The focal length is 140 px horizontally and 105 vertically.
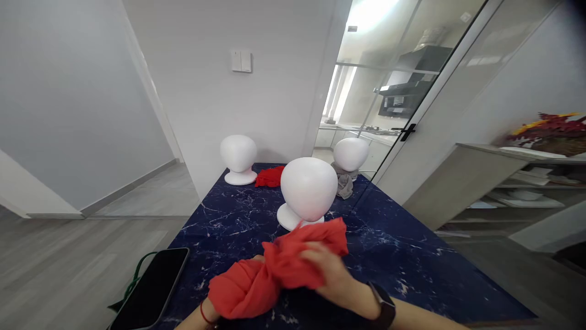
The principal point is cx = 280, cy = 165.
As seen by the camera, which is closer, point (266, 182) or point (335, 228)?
point (335, 228)

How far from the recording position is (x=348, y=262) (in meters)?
0.36

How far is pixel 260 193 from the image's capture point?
2.021ft

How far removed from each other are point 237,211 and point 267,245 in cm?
26.2

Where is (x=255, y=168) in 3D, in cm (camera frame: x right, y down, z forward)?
(-15.3, 2.2, 85.4)

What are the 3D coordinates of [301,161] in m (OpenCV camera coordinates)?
(0.056, -0.017, 0.406)

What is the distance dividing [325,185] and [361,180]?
53.1cm

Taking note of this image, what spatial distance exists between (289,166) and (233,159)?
0.29 metres

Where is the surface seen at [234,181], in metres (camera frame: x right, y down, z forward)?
(-0.218, 0.099, 0.661)

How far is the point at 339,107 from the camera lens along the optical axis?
306.8cm

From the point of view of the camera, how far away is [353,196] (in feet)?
2.08

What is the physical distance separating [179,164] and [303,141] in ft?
7.79

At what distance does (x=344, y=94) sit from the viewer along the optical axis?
3004 millimetres

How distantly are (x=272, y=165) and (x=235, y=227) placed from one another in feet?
1.74

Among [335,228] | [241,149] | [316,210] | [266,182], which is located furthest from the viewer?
[266,182]

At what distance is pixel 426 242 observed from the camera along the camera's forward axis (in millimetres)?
440

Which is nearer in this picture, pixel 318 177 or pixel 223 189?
pixel 318 177

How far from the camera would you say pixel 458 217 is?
101.3cm

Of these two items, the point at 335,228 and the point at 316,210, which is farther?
the point at 316,210

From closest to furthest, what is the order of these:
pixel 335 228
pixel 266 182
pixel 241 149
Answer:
pixel 335 228, pixel 241 149, pixel 266 182

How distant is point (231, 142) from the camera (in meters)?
0.58

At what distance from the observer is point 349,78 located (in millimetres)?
2888

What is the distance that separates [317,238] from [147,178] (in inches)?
103.20
